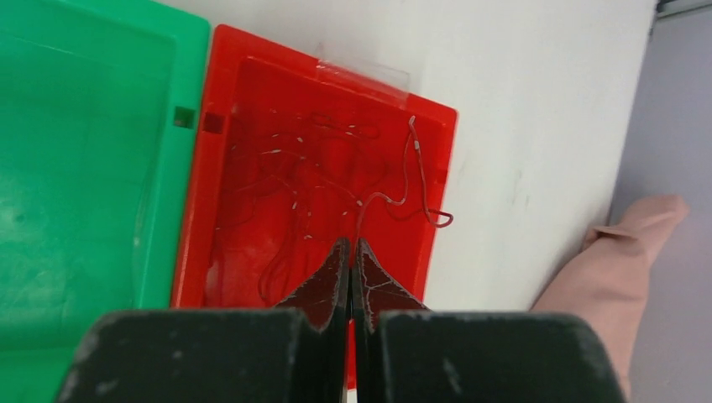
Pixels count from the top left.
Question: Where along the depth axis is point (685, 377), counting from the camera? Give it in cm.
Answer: 40.0 cm

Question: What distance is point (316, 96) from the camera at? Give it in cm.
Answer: 16.5 cm

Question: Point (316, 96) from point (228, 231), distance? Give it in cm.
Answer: 9.6 cm

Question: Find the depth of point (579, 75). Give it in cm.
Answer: 35.5 cm

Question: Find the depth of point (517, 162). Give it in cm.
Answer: 32.7 cm

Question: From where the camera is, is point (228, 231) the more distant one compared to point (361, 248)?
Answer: Yes

